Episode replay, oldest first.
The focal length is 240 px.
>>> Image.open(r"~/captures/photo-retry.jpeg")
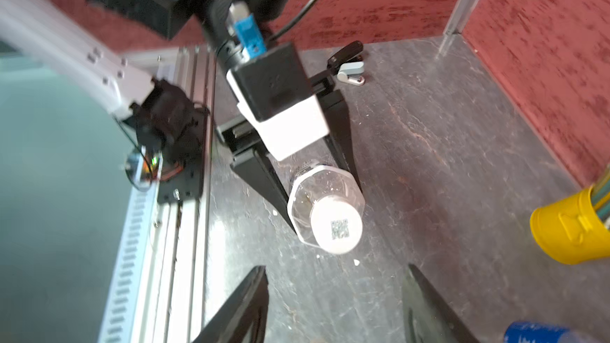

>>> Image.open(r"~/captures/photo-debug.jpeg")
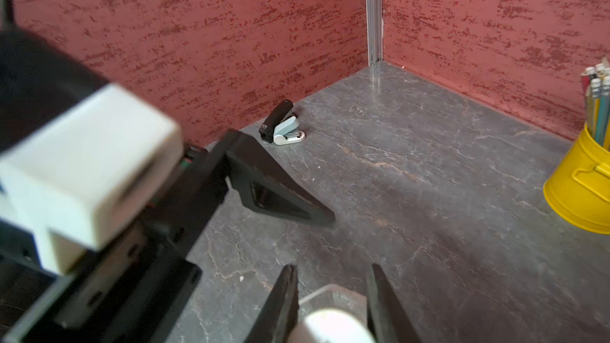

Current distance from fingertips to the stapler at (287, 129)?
419 mm.
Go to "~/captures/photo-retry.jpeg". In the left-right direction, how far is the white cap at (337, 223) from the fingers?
Looks like 2 mm right.
